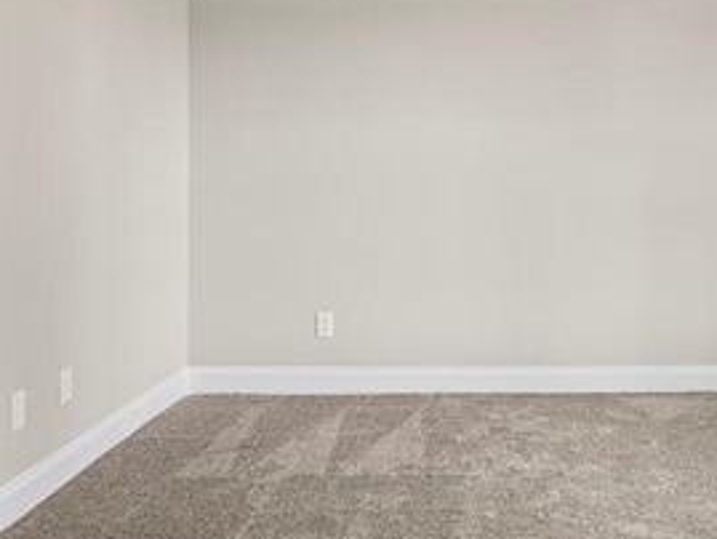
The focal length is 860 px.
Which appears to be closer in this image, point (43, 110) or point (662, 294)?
point (43, 110)

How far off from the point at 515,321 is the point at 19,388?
218 cm

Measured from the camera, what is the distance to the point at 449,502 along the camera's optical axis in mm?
3058

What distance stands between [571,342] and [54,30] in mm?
2662

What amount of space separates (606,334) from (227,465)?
74.2 inches

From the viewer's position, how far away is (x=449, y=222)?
4.36 m

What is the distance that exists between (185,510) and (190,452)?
0.60 meters

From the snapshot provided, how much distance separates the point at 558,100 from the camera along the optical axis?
4177mm

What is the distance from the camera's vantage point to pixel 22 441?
3258mm

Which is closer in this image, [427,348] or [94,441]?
[94,441]

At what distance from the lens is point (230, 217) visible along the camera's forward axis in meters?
4.54

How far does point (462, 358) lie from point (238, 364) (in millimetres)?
1108

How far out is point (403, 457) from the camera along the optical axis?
3.55m

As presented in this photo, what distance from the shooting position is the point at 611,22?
407 cm

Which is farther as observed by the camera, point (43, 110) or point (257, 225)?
point (257, 225)

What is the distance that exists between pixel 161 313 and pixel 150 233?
1.31ft

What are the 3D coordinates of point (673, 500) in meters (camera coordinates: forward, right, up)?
(2.94, 1.09, -0.80)

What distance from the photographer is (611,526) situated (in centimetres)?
277

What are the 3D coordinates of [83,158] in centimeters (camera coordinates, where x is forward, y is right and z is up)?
(355, -100, 44)

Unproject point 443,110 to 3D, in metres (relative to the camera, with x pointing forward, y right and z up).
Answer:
(4.29, 0.43, 0.80)

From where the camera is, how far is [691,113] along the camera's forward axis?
4048 millimetres
